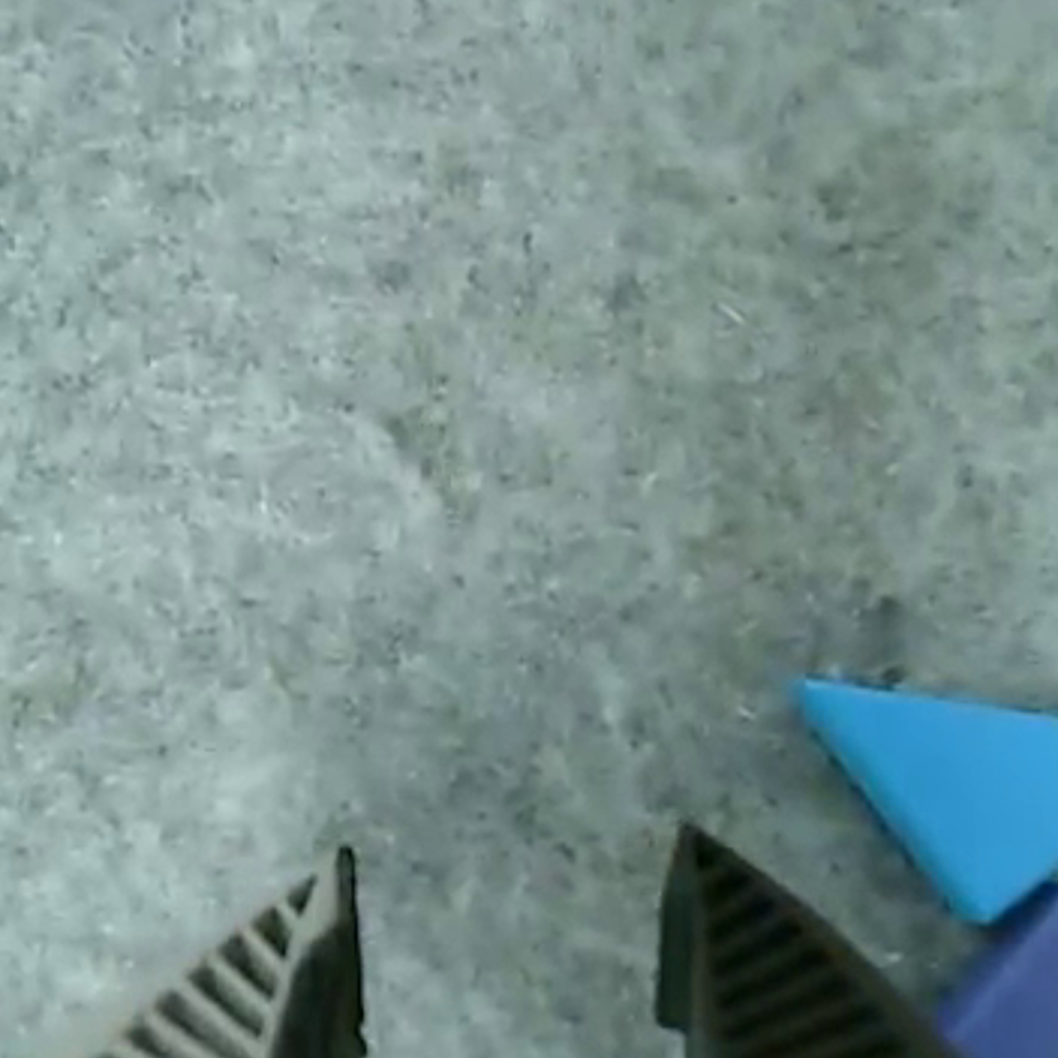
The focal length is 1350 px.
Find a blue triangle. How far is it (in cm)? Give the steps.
Pixel: (987, 791)
Edge pixels: (968, 917), (1000, 709)
Size in pixels = √((1000 - 968)² + (917 - 709)²) = 210 px
Actual size ≈ 2.4 cm
Distance from the camera = focal length × actual size / size in pixels = 1350 × 2.4 / 210 = 15.4 cm
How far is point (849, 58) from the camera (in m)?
0.18
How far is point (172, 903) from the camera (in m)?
0.15
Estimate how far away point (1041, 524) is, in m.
0.17
